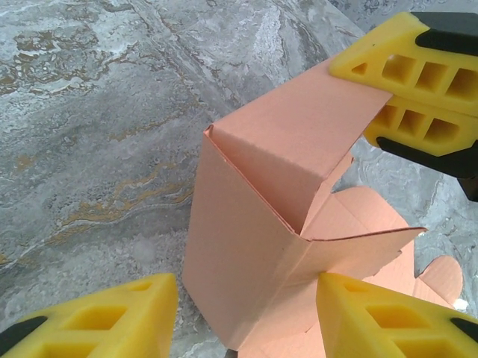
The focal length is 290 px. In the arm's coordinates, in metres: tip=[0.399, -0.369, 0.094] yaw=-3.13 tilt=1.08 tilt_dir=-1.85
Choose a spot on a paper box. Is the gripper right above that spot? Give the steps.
Paper box: pixel (246, 246)
Spot straight below the gripper: (246, 289)
Error right in the picture ≈ -0.005 m
Error up in the picture ≈ 0.010 m
Picture right, in the arm's axes = (cos(yaw), sin(yaw)) = (cos(-3.13), sin(-3.13)) = (-1.000, -0.012)
Picture up, in the arm's axes = (-sin(yaw), cos(yaw)) = (0.012, -1.000)
Move = error right * picture right + error up * picture up = -0.005 * (-1.000, -0.012) + 0.010 * (0.012, -1.000) = (0.005, -0.010) m
Goal = tip + move = (0.399, -0.369) + (0.005, -0.010) = (0.404, -0.379) m
Length of the move = sqrt(0.005^2 + (-0.010)^2) = 0.011 m
Lined up (within 0.02 m)? 0.011 < 0.02, so yes
